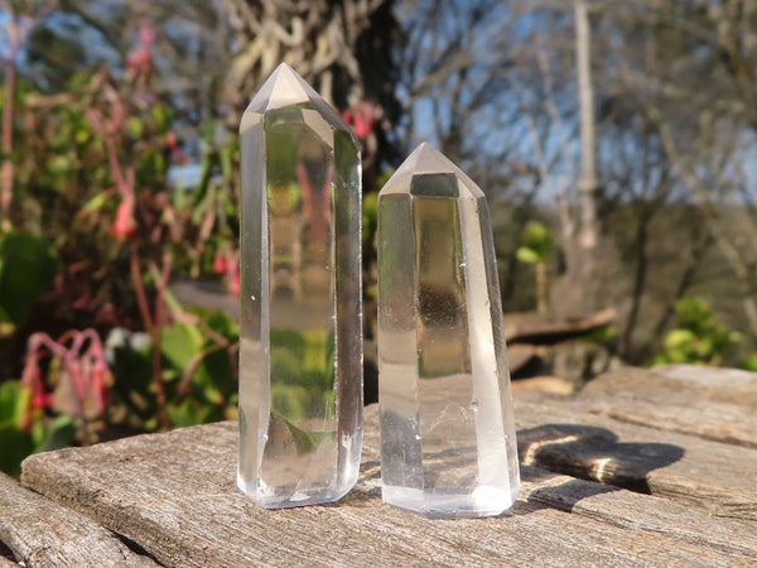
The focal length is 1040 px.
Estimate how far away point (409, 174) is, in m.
0.173
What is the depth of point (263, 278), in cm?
17.6
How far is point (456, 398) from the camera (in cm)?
17.4
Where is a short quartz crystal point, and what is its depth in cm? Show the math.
Pixel: (298, 299)
Opposite edges: (290, 68), (302, 504)
Size in pixels = sqrt((302 - 290)^2 + (504 - 68)^2) = 436 px
Physical size: about 7.4 cm
Distance = focal length * physical size / size in pixels = 1040 * 7.4 / 436 = 17.7 cm
